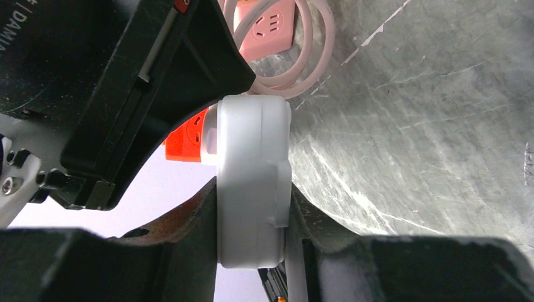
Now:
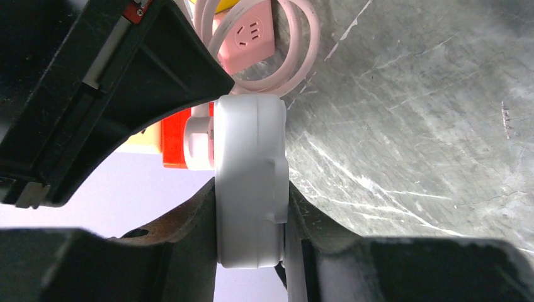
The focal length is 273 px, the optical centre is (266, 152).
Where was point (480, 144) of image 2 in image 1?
[492, 185]
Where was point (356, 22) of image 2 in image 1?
[381, 29]
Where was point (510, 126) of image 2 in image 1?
[530, 172]
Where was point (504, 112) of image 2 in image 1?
[526, 155]
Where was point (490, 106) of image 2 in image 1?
[513, 145]
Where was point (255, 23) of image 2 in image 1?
[276, 15]
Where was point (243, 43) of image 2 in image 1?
[260, 34]
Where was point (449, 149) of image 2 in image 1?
[457, 183]
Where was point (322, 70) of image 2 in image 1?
[337, 74]
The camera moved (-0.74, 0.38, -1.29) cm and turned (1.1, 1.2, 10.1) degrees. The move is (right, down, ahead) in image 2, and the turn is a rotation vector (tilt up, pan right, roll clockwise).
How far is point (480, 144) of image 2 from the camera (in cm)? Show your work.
In image 1: (492, 185)
Lens distortion: small
Without the rotation = (492, 185) rotated by (-1.1, -1.2, -10.1) degrees = (485, 151)
Parallax in y = 151 - 144 = 7 px, too small to triangulate
Estimated depth ≈ 15.8 cm
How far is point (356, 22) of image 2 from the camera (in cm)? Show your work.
In image 1: (381, 29)
Lens distortion: small
Without the rotation = (381, 29) rotated by (-1.1, -1.2, -10.1) degrees = (351, 19)
Parallax in x = 351 - 356 = -5 px, too small to triangulate
Estimated depth ≈ 19.4 cm
